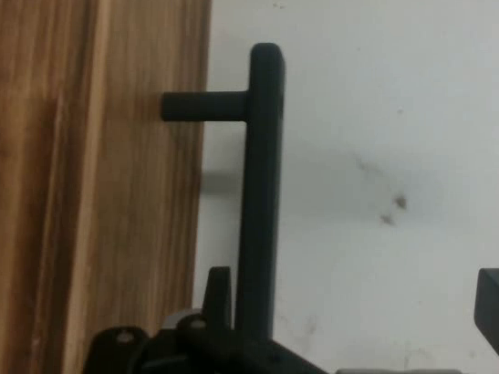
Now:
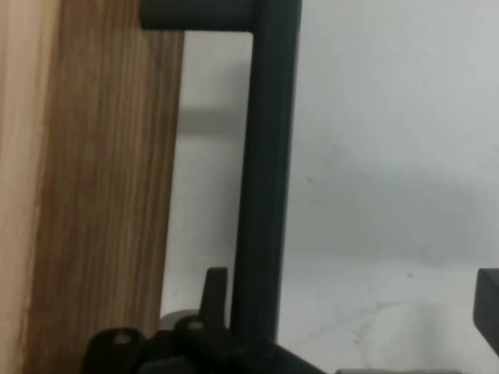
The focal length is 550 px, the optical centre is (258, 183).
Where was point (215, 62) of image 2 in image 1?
[491, 131]
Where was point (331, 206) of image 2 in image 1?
out of view
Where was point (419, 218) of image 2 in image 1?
out of view
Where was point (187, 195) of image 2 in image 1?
[473, 255]
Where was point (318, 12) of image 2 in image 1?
out of view
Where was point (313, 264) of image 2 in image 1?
out of view
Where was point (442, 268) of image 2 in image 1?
out of view
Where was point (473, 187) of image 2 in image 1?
out of view
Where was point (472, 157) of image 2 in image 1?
out of view
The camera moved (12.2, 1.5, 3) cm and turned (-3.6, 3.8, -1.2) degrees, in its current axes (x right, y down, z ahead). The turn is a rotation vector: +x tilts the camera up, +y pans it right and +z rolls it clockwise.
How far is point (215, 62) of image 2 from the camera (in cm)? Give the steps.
In image 1: (491, 131)
Lens distortion: small
Corrected for the turn = (491, 131) rotated by (3.6, -3.8, 1.2) degrees = (452, 102)
Shift in x = 452 − 215 = 237 px
Pixels from centre = 452 − 258 = 194 px
Depth = (focal length × move right − pixels from centre × move ahead) / shift = (550 × 12.2 − 194 × 3) / 237 = (6710 − 582) / 237 = 6128 / 237 = 25.9 cm
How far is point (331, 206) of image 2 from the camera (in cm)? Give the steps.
In image 1: out of view, so can't triangulate
Depth by eye ≈ 24.9 cm
